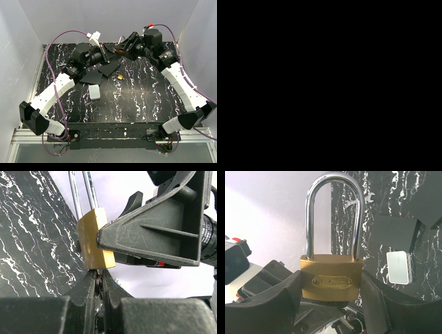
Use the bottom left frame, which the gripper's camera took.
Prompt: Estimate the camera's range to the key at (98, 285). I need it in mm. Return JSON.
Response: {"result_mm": 119}

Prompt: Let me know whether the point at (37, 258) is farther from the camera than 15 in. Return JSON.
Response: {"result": true}

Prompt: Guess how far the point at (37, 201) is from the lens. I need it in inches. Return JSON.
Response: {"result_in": 22.6}

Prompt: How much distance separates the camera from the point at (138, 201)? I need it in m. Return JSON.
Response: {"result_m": 0.198}

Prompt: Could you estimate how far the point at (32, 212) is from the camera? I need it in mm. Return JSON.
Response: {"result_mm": 536}

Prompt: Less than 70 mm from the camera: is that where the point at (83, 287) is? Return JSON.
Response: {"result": false}

